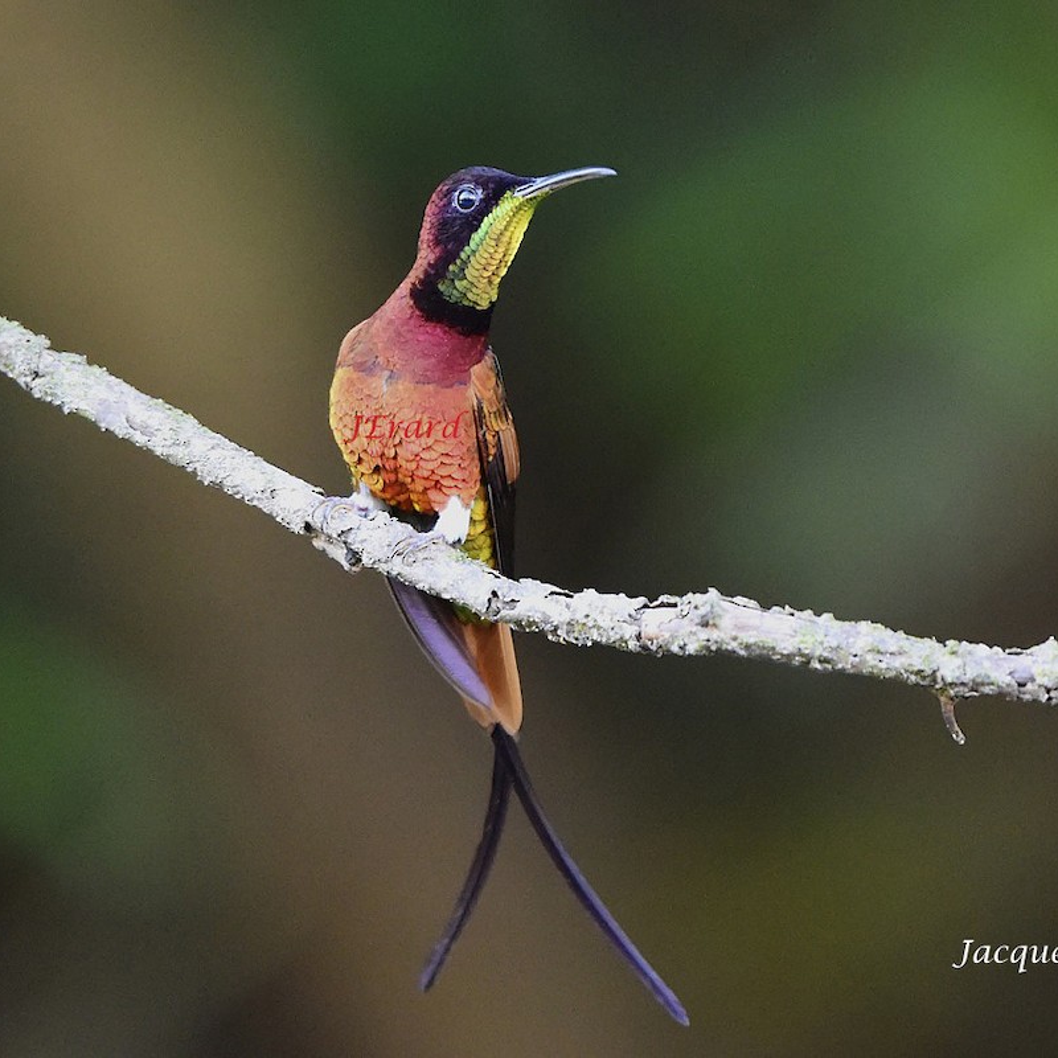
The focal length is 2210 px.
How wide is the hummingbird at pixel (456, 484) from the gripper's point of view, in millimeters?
24
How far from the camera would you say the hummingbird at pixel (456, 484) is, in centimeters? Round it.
34
